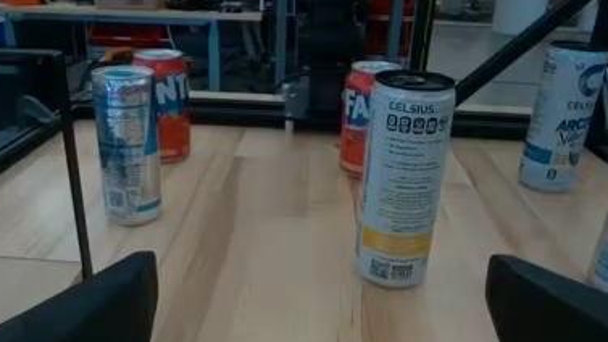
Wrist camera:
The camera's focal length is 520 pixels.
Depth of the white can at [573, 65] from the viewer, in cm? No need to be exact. around 52 centimetres
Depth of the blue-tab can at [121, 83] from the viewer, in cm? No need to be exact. around 44 centimetres
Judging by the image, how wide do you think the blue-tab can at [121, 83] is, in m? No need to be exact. around 0.05 metres
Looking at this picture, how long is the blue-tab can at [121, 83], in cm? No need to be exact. around 14 centimetres
